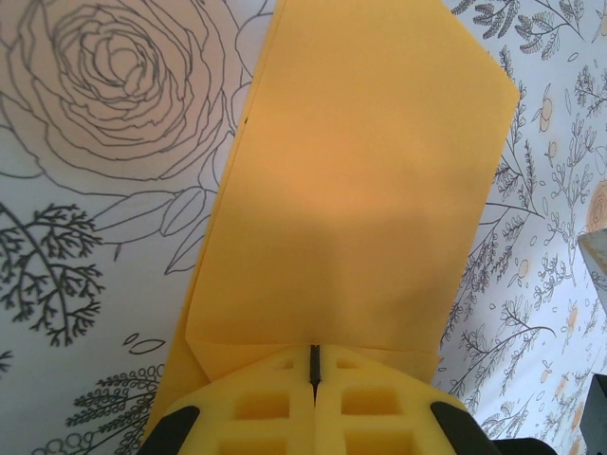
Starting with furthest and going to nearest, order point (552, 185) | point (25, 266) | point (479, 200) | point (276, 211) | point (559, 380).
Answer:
point (559, 380) > point (552, 185) > point (479, 200) > point (276, 211) > point (25, 266)

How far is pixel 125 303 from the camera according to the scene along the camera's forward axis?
65 mm

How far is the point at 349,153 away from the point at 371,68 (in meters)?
0.021

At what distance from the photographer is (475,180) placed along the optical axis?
0.417 ft

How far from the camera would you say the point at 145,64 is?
0.061m

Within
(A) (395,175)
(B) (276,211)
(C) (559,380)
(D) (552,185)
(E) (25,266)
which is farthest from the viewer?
(C) (559,380)

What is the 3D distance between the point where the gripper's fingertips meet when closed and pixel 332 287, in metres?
0.020

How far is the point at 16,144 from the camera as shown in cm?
5.2

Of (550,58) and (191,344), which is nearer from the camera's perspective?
(191,344)

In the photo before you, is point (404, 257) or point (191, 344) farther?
point (404, 257)

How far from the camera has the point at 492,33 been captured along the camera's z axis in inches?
4.70

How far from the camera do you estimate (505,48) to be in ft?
0.413

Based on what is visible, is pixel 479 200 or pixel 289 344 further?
pixel 479 200

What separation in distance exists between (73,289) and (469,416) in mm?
68

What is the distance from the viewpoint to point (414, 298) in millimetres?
117

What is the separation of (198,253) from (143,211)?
0.043 feet

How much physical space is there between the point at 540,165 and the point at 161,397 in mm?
167

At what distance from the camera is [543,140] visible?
6.18 inches

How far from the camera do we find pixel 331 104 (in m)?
0.084

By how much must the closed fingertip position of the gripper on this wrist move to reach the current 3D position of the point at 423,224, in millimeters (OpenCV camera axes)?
(34, -36, 19)

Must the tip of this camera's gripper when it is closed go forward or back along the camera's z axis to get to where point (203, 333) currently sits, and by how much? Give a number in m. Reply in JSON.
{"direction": "back", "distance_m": 0.018}

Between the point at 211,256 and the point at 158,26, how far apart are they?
0.137 ft

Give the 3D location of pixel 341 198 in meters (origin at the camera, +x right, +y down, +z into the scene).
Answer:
(0.009, -0.007, 0.091)

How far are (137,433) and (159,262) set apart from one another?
0.112 feet

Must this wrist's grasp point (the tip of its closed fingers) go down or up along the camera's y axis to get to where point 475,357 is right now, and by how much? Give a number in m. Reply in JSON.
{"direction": "down", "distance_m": 0.020}

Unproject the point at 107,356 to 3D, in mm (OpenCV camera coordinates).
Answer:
(-35, 23, 65)

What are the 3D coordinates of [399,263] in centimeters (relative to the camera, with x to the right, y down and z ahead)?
(2.7, 1.0, 10.9)
